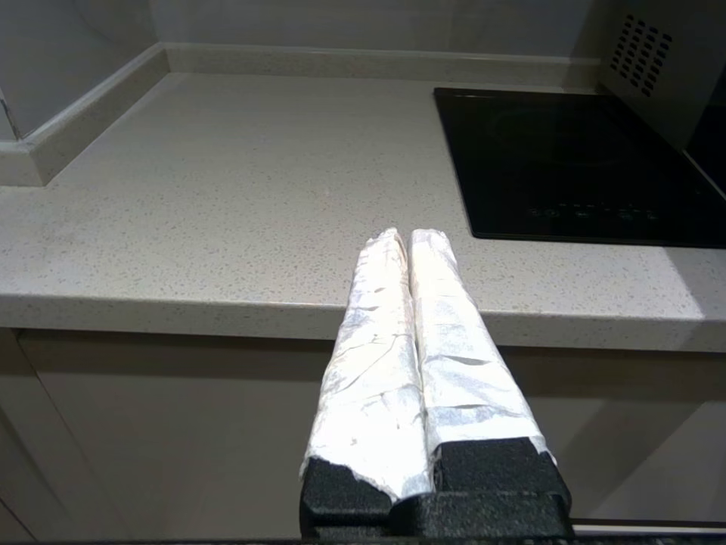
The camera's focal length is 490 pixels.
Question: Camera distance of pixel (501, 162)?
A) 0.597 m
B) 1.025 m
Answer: A

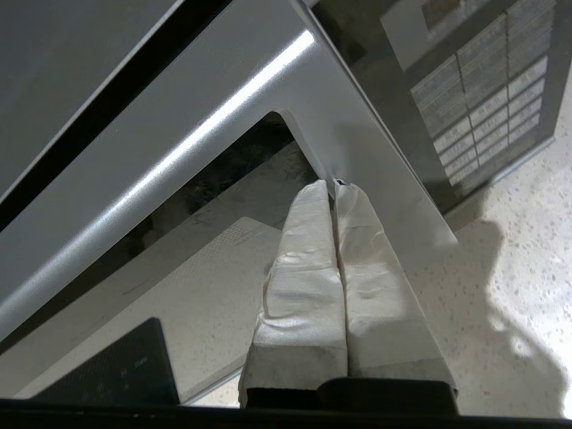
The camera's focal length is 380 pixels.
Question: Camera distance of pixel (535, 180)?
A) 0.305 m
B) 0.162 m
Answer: A

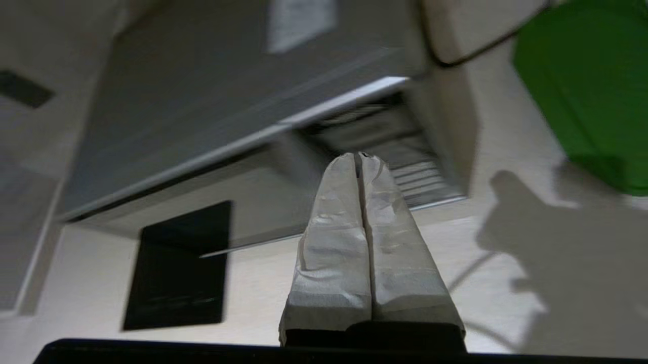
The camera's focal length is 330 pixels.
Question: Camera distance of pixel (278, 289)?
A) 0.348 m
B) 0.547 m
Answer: B

